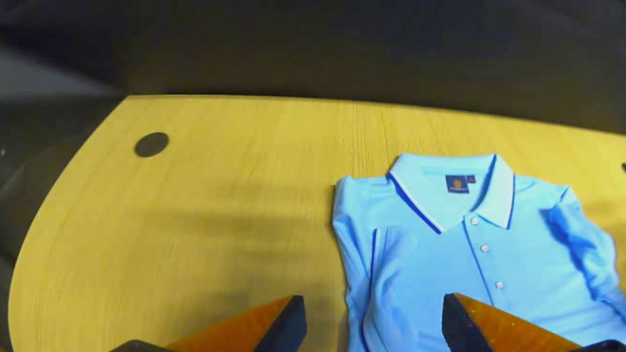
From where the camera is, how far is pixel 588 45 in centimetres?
25.5

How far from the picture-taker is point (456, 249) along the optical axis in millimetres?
277

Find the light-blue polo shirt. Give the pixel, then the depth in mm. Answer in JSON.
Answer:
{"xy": [469, 273], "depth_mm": 254}

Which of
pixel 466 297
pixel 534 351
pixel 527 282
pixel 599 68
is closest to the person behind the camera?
pixel 534 351

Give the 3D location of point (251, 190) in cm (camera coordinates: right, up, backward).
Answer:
(-7.0, -1.8, -34.2)

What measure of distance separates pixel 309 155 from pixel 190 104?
9.10 inches

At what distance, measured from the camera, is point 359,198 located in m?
0.32

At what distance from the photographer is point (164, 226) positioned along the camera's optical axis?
0.30m

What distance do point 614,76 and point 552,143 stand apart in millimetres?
187

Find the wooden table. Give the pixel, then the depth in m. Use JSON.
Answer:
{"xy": [166, 235], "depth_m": 0.295}

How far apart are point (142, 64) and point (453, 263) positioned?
0.51 meters

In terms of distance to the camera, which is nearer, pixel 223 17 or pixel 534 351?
pixel 534 351

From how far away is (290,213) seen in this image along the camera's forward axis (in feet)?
1.05

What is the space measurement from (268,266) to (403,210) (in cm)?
15.5

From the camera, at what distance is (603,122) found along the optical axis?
39.2 cm

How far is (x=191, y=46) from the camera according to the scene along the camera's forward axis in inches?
14.16

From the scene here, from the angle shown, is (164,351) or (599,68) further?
(599,68)

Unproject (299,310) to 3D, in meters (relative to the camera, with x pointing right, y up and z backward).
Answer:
(-0.010, -0.072, -0.133)

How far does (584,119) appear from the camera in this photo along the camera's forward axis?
0.40 meters
